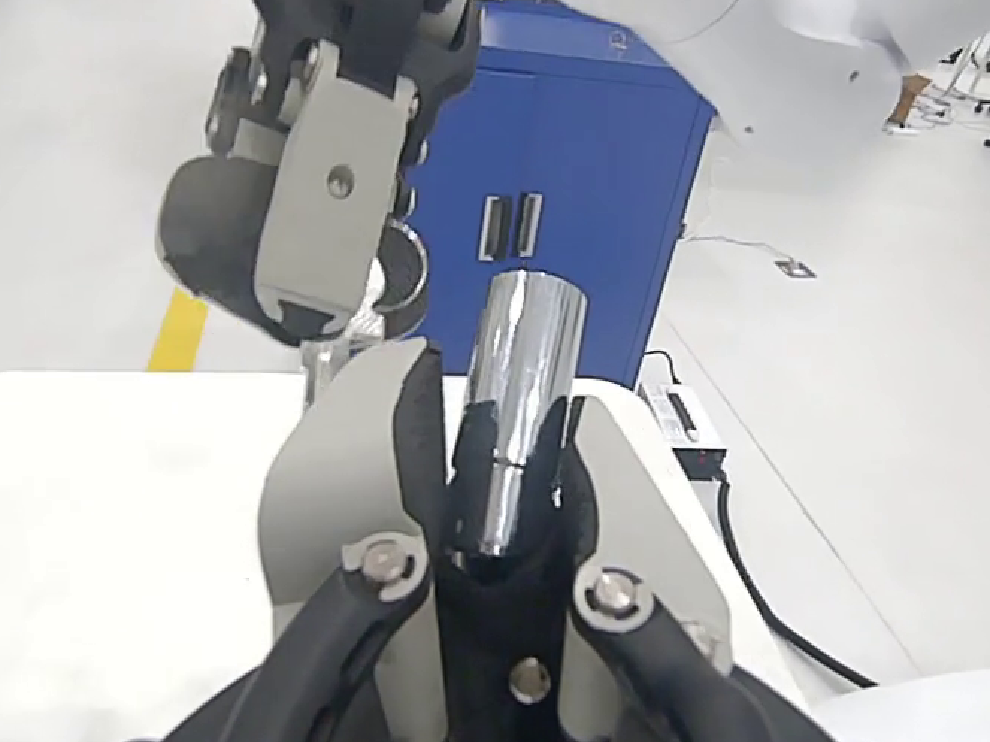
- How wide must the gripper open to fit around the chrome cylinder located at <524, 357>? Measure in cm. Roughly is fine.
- 2 cm.
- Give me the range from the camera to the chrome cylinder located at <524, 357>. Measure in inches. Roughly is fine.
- 5 in.
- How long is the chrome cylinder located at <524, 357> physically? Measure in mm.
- 50 mm.
